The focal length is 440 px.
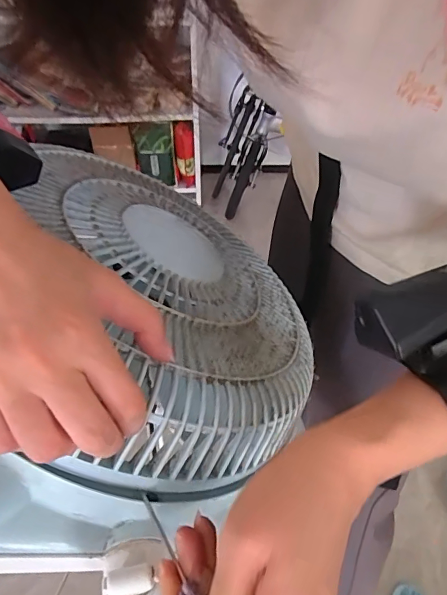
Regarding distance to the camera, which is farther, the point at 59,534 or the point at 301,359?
the point at 301,359

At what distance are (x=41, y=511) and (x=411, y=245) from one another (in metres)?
0.322

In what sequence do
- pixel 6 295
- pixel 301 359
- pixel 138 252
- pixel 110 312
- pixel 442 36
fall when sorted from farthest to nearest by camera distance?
1. pixel 301 359
2. pixel 138 252
3. pixel 110 312
4. pixel 6 295
5. pixel 442 36

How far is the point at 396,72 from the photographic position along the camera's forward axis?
18.3 cm

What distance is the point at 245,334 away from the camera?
0.315m

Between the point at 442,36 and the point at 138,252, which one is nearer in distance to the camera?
the point at 442,36

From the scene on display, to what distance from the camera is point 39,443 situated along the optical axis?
182mm

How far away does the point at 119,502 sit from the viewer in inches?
9.67

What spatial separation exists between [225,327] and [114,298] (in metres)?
0.099

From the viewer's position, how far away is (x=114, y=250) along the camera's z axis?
301mm

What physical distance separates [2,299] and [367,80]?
182 millimetres

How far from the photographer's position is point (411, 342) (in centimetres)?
21.0

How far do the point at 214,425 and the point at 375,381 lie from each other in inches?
9.08

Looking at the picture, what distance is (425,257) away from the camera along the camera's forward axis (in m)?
0.348

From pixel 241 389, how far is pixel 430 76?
18.9cm

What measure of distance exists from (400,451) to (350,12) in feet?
0.612

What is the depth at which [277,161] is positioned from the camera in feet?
5.701

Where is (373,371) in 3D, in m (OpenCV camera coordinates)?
(0.150, 0.074, 0.426)

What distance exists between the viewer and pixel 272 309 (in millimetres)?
377

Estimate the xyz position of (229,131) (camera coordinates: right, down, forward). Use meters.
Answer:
(0.027, -0.691, 1.860)

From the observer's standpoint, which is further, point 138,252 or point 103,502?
point 138,252

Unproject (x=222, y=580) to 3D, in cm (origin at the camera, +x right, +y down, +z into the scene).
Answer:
(0.0, 11.8, 17.5)

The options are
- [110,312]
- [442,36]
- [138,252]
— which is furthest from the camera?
[138,252]
